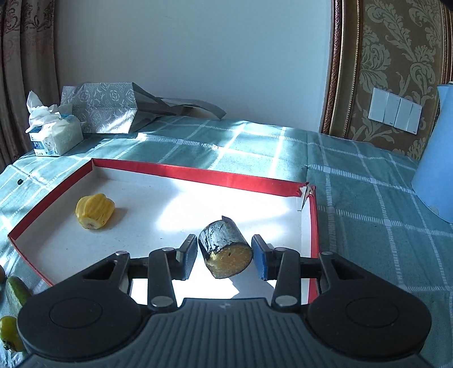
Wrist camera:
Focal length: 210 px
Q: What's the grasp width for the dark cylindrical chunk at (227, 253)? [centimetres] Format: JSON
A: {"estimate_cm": 2.7}
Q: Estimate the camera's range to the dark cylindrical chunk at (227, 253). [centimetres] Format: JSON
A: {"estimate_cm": 11.7}
